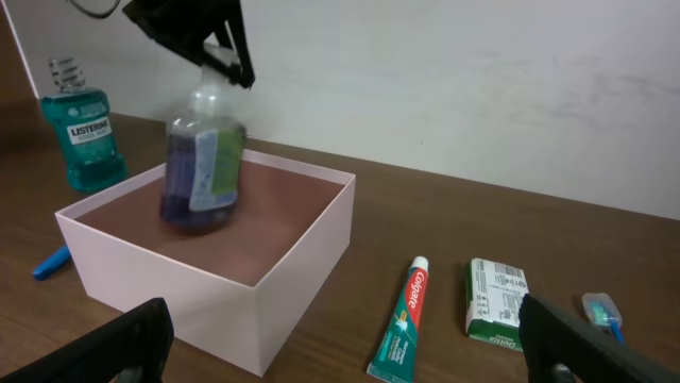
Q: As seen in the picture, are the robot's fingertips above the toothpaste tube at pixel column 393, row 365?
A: yes
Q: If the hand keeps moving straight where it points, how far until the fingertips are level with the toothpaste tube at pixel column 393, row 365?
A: approximately 11.3 cm
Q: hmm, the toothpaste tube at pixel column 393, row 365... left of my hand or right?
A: right
